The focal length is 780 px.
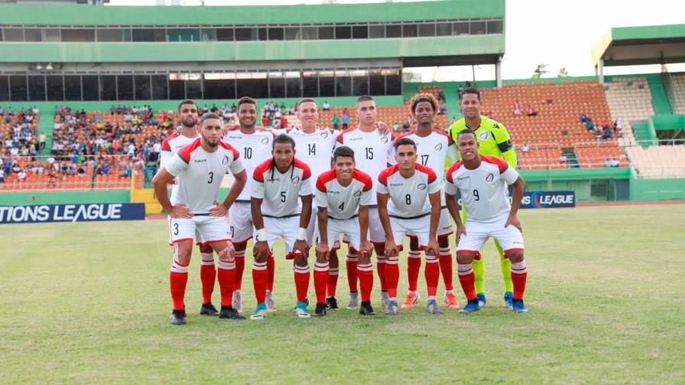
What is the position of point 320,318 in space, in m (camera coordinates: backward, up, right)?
(-8.33, -1.34, -0.23)

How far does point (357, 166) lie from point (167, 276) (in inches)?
196

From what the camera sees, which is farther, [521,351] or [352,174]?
[352,174]

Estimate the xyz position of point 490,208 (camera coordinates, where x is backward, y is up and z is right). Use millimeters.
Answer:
(-8711, -183, 1643)

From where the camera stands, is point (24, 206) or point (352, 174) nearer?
point (352, 174)

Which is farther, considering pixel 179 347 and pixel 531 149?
pixel 531 149

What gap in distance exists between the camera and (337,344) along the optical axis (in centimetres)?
684

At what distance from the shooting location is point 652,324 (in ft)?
24.2

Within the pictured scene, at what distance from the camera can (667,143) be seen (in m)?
48.0

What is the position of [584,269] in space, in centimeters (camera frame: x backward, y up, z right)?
(-1261, -124, 389)

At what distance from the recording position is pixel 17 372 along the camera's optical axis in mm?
6000

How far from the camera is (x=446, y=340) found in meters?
6.88

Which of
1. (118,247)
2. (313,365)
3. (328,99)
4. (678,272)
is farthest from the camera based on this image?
(328,99)

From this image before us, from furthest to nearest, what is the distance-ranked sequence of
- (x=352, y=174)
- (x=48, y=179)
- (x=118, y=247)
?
1. (x=48, y=179)
2. (x=118, y=247)
3. (x=352, y=174)

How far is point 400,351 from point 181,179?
3289 millimetres

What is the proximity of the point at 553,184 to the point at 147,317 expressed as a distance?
37.7 metres

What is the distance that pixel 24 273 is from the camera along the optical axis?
46.2ft

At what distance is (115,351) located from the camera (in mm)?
6734

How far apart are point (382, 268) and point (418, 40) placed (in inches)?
1763

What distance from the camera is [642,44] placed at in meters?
52.9

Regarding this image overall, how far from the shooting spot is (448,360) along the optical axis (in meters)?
6.04

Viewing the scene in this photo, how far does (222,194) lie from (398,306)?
3128cm

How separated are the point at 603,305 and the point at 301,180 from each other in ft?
11.9
